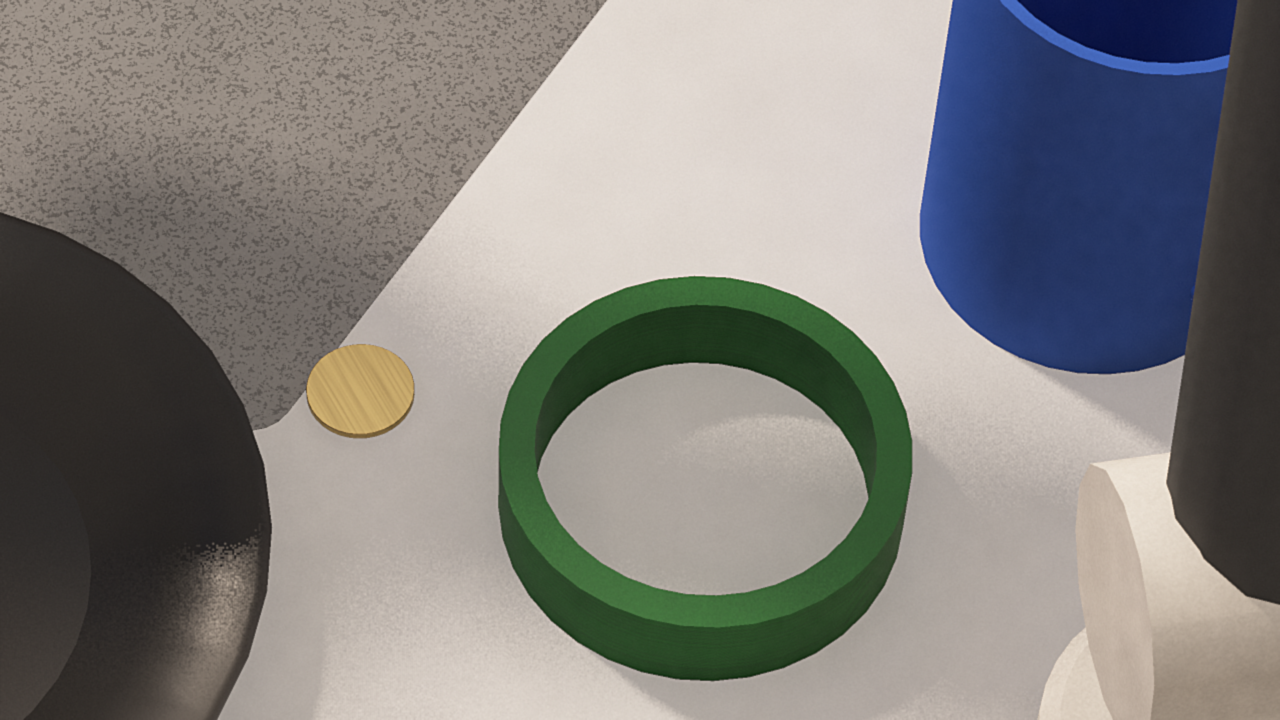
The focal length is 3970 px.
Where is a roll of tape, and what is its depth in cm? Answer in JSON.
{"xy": [705, 336], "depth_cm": 91.1}
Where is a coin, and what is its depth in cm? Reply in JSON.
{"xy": [360, 391], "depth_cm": 91.1}
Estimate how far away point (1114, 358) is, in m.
0.917
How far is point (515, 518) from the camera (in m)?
0.869
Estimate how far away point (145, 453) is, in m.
0.889
